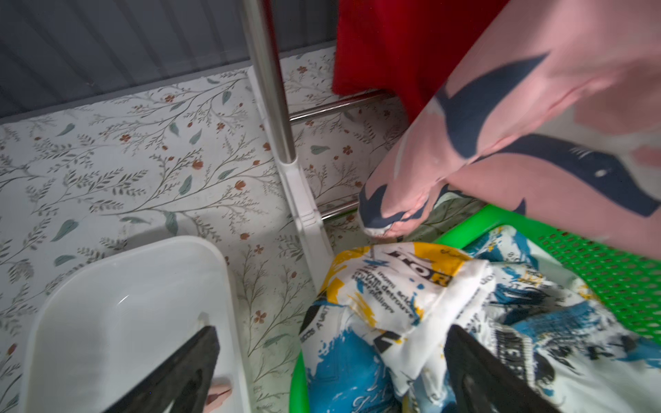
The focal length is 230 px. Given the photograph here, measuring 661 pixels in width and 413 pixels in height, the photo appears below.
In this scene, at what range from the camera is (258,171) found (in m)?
0.344

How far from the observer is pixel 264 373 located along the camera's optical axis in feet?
0.801

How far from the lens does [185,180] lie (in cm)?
33.2

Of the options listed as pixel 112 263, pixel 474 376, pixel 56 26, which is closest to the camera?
pixel 474 376

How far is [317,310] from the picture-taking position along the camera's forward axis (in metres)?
0.146

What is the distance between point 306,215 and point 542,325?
0.240 m

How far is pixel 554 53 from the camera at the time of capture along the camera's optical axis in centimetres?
9.0

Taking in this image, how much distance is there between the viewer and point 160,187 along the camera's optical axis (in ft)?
1.070

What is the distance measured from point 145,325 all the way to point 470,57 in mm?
360

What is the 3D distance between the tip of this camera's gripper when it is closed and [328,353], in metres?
0.054

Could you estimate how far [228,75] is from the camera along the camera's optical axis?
0.423 metres

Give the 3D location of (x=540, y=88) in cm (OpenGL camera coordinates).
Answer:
(8.8, 4.6, -9.7)

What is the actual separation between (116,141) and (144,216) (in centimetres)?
14.1

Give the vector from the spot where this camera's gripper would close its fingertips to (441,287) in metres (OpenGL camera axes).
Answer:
(0.067, 0.004, -0.044)

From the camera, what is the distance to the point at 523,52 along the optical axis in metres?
0.094

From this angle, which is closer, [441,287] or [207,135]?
[441,287]

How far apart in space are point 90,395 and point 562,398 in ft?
1.361

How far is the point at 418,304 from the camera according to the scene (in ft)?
0.443

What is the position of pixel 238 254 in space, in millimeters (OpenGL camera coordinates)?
(-116, -57, -293)

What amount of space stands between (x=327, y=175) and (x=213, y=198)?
16.3cm

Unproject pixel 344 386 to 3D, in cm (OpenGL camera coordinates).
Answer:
(0.8, -10.2, -13.9)

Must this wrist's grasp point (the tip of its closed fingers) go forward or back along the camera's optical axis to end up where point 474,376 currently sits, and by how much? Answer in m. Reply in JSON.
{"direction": "back", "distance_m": 0.018}

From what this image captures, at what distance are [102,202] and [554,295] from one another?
1.787 ft

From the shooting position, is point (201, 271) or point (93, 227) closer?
point (201, 271)

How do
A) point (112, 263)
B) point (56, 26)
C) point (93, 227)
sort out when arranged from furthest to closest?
point (56, 26) > point (93, 227) > point (112, 263)

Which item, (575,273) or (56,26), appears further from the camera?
(56,26)

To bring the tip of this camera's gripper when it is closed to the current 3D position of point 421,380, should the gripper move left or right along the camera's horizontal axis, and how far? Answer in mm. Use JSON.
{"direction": "right", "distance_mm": 52}
